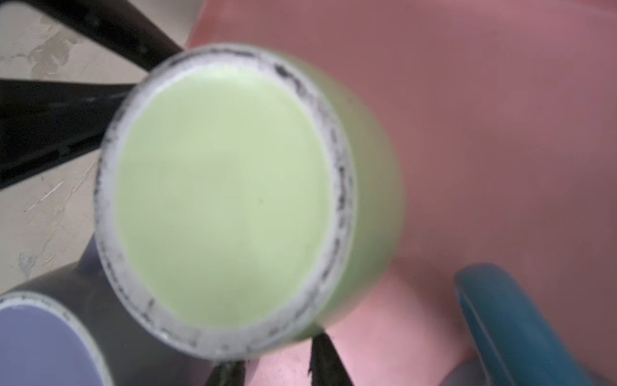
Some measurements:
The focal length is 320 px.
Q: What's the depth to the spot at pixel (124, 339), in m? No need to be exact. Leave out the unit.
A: 0.09
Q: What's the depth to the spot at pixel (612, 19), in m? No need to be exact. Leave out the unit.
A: 0.14
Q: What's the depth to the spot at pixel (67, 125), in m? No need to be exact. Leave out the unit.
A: 0.08
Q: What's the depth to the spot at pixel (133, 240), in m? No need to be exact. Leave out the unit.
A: 0.07
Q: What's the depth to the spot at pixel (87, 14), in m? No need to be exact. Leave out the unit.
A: 0.06
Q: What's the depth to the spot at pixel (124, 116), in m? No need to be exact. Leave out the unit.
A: 0.07
